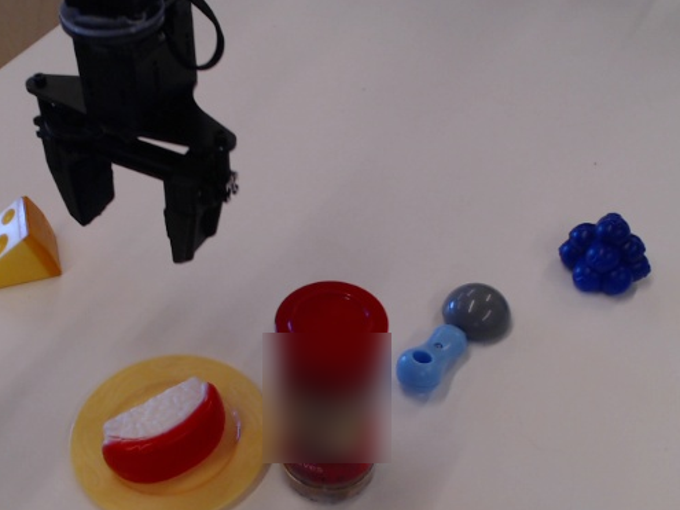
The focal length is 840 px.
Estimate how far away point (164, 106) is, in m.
0.347
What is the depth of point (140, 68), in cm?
32.2
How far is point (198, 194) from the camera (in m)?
0.346
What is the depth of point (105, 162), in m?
0.395
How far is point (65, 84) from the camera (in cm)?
36.1
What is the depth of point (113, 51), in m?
0.315
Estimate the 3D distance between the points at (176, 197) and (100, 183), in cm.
6.7
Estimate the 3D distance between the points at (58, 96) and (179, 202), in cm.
6.9
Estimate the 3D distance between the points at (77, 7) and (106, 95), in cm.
3.6
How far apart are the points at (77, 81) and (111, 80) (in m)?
0.044
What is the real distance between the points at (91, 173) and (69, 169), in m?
0.017
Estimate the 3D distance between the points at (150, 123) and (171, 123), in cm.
0.8
